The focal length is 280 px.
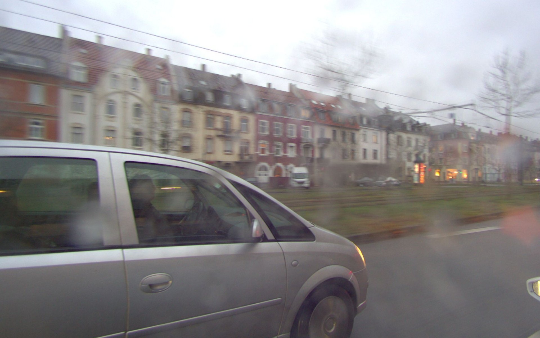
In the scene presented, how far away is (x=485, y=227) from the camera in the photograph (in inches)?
306

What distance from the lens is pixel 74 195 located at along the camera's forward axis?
1.48m

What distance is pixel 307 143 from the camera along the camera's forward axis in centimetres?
4854

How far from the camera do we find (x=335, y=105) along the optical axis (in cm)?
774

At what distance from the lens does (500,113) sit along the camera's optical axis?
50.6 ft

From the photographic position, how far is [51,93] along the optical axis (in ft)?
96.0

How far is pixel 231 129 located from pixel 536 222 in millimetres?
35366

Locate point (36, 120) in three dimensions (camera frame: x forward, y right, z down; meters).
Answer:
(28.75, -24.49, -4.99)

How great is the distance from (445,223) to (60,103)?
1423 inches

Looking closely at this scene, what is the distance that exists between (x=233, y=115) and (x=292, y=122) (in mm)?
11110

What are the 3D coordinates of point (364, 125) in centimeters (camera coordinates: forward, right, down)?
(5666, 1892, -901)

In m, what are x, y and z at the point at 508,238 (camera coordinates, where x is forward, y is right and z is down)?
(6.51, 5.56, 1.51)

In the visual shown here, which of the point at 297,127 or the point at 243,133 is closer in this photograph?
the point at 243,133

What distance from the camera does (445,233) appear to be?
725cm

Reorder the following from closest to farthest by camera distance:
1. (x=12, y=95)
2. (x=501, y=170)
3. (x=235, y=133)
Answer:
(x=501, y=170)
(x=12, y=95)
(x=235, y=133)

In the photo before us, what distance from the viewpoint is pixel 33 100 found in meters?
28.6

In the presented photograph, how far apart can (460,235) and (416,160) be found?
47059 mm

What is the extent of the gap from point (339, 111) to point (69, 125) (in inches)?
1300

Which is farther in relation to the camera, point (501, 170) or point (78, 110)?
point (78, 110)

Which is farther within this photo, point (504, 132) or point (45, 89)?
point (45, 89)

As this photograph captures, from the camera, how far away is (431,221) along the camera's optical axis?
8.01 m

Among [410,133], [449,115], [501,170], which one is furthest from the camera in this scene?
[410,133]

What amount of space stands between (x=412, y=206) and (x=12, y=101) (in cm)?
3645
